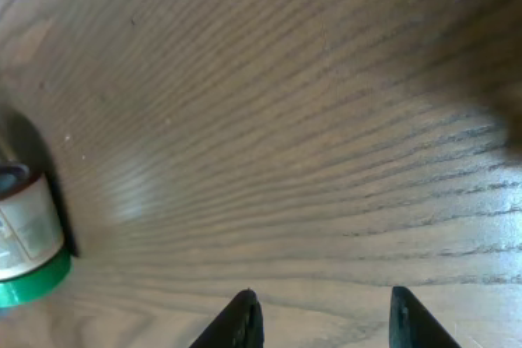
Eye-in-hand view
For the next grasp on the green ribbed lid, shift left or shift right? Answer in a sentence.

Relative to my fingers, the green ribbed lid is on my left.

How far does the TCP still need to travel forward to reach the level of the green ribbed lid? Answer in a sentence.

In the pointing direction, the distance still to close between the jaws and the green ribbed lid is 18.2 cm.

